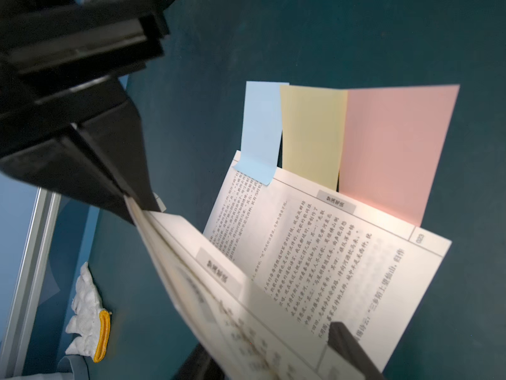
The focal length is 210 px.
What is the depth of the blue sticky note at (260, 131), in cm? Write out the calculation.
Actual size: about 7.9 cm
Endpoints: (256, 165), (267, 82)
Size in pixels = sqrt((267 - 256)^2 + (165 - 82)^2) = 84 px
Depth = focal length * actual size / size in pixels = 210 * 7.9 / 84 = 19.8 cm
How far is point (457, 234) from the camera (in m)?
0.112
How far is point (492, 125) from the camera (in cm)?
11.1
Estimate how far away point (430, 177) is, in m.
0.123
